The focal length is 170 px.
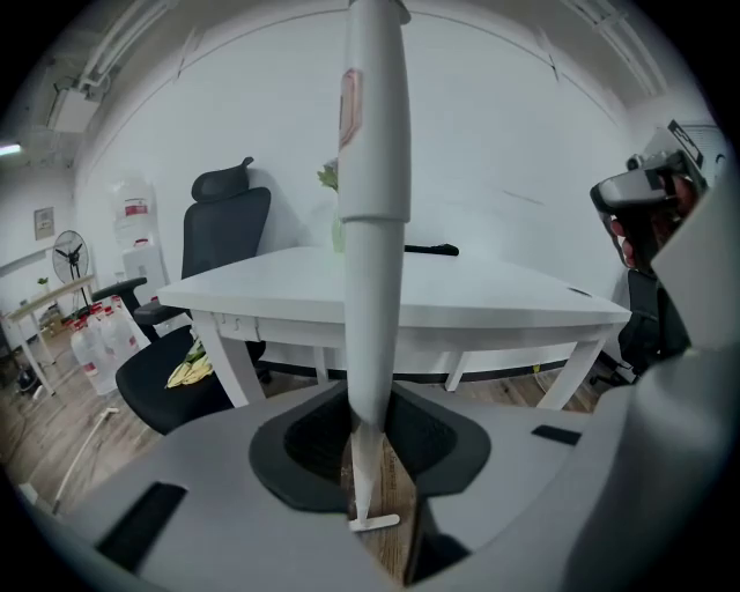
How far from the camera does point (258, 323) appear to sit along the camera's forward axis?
0.186 meters

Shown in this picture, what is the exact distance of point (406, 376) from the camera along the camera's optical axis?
3.190 feet

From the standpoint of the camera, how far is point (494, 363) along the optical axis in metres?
0.915

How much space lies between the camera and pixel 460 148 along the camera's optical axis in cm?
54.8

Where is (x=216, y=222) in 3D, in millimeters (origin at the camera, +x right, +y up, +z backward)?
(-638, 313, -568)

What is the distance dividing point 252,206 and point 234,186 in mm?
160

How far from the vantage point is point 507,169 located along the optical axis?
55.7cm

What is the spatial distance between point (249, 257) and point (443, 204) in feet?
2.597

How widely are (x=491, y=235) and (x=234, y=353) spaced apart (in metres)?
0.972

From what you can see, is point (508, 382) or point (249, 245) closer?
point (249, 245)

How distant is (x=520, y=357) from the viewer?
903mm

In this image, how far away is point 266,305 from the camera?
0.552ft

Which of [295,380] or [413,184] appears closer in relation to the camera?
[413,184]

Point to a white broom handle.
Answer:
(376, 174)

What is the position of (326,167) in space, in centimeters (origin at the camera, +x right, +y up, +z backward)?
(-11.8, 37.1, -42.6)

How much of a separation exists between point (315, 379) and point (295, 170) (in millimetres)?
1109

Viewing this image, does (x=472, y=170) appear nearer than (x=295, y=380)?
Yes

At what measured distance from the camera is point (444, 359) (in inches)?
36.36
